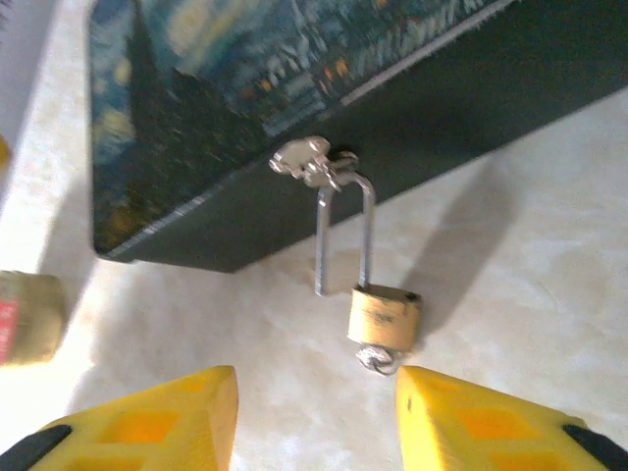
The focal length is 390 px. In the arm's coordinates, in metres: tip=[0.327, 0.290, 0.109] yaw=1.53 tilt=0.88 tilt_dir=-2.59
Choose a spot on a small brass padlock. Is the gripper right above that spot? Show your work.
Small brass padlock: at (385, 316)
Spot straight below the gripper: (437, 362)
Offset right in the image ~ -0.016 m
Offset up in the image ~ 0.020 m
Image right, in the arm's axes = (cos(yaw), sin(yaw)) = (cos(1.53), sin(1.53)) = (0.041, 0.999)
Image up, in the arm's axes = (-sin(yaw), cos(yaw)) = (-0.999, 0.041)
Move = offset right * image right + offset up * image up = -0.016 * (0.041, 0.999) + 0.020 * (-0.999, 0.041) = (-0.021, -0.015) m
Target = tip + move = (0.327, 0.290) + (-0.021, -0.015) = (0.306, 0.275) m
Length of the move = sqrt((-0.021)**2 + (-0.015)**2) = 0.026 m
Lined up (within 0.02 m)? 0.026 >= 0.02, so no
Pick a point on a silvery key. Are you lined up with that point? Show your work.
Silvery key: at (377, 359)
Spot straight below the gripper: (437, 362)
Offset right in the image ~ -0.028 m
Offset up in the image ~ 0.001 m
Image right, in the arm's axes = (cos(yaw), sin(yaw)) = (cos(1.53), sin(1.53)) = (0.041, 0.999)
Image up, in the arm's axes = (-sin(yaw), cos(yaw)) = (-0.999, 0.041)
Move = offset right * image right + offset up * image up = -0.028 * (0.041, 0.999) + 0.001 * (-0.999, 0.041) = (-0.002, -0.028) m
Target = tip + move = (0.327, 0.290) + (-0.002, -0.028) = (0.325, 0.262) m
Length of the move = sqrt((-0.002)**2 + (-0.028)**2) = 0.028 m
Lined up (within 0.02 m)? 0.028 >= 0.02, so no
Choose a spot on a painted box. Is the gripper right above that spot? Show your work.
Painted box: at (245, 78)
Spot straight below the gripper: (437, 362)
Offset right in the image ~ -0.038 m
Offset up in the image ~ 0.108 m
Image right, in the arm's axes = (cos(yaw), sin(yaw)) = (cos(1.53), sin(1.53)) = (0.041, 0.999)
Image up, in the arm's axes = (-sin(yaw), cos(yaw)) = (-0.999, 0.041)
Move = offset right * image right + offset up * image up = -0.038 * (0.041, 0.999) + 0.108 * (-0.999, 0.041) = (-0.109, -0.034) m
Target = tip + move = (0.327, 0.290) + (-0.109, -0.034) = (0.218, 0.256) m
Length of the move = sqrt((-0.109)**2 + (-0.034)**2) = 0.114 m
Lined up (within 0.02 m)? 0.114 >= 0.02, so no
